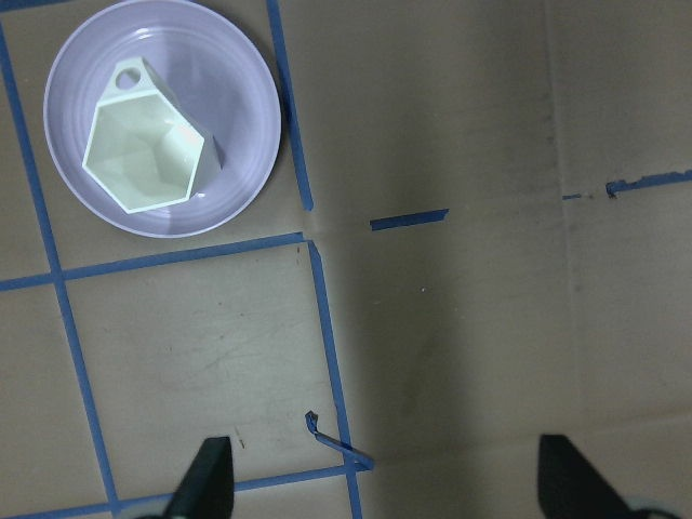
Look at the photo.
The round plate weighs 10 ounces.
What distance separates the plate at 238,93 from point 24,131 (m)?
0.196 meters
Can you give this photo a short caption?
A pale hexagonal cup rests on a round plate on a taped brown surface.
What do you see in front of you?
I see a brown surface marked with strips of blue tape, a pale lilac plate holding a whitish hexagonal cup at the upper left, and two dark gripper fingers at the bottom edge.
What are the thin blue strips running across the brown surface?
Strips of blue tape
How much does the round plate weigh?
The round plate weighs 10 ounces.
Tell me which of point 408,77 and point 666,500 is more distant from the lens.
point 666,500
